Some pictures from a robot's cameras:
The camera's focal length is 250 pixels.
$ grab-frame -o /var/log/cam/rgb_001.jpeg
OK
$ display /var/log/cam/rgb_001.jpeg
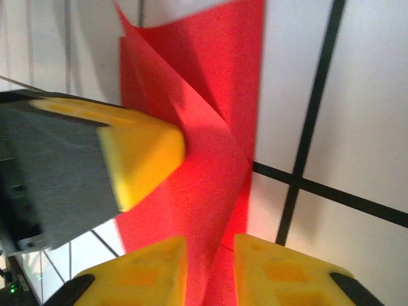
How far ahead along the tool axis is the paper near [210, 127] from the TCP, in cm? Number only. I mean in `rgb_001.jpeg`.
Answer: 3
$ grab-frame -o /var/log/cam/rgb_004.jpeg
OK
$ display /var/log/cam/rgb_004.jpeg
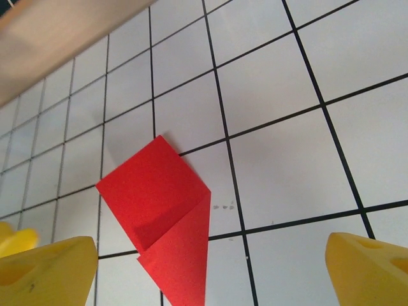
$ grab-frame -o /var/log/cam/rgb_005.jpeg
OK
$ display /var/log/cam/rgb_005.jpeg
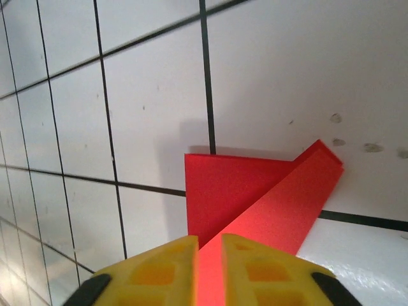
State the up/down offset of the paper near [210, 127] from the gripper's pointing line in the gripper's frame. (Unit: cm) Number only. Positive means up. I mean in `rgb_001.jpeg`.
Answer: 4
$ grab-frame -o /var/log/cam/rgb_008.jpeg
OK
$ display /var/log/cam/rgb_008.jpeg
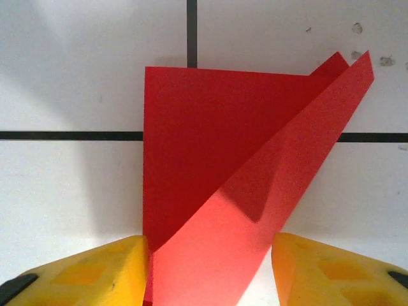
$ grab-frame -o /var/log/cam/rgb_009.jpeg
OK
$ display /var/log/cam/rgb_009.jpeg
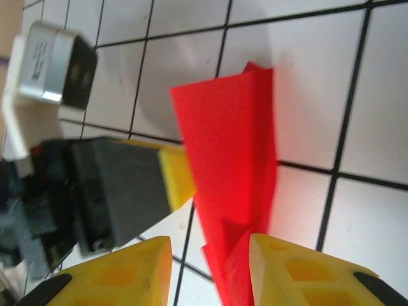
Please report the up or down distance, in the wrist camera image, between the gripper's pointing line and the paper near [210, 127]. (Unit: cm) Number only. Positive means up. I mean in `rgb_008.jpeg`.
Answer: 4
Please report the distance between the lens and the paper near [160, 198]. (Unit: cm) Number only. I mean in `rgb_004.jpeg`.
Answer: 28
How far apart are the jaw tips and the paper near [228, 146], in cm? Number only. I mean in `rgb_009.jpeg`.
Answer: 7
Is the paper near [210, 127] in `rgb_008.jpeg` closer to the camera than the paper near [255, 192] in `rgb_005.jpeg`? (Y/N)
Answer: Y.
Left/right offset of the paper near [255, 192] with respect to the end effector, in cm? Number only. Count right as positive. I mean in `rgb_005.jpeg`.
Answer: 2
